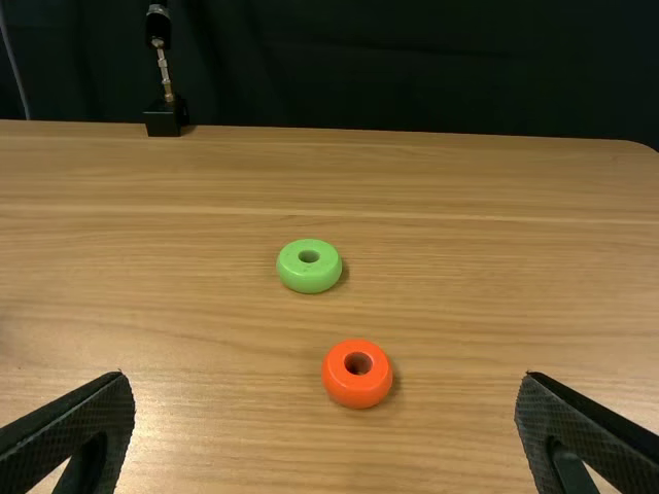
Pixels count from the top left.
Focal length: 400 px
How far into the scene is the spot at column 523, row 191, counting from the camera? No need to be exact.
18 in
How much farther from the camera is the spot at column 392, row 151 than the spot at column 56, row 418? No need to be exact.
18 in
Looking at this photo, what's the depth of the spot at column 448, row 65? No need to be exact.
25 in
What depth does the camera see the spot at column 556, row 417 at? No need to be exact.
3 in
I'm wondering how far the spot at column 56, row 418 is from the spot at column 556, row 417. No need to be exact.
4 in
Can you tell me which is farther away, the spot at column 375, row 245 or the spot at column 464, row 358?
The spot at column 375, row 245
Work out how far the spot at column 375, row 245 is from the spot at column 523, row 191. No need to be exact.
8 in
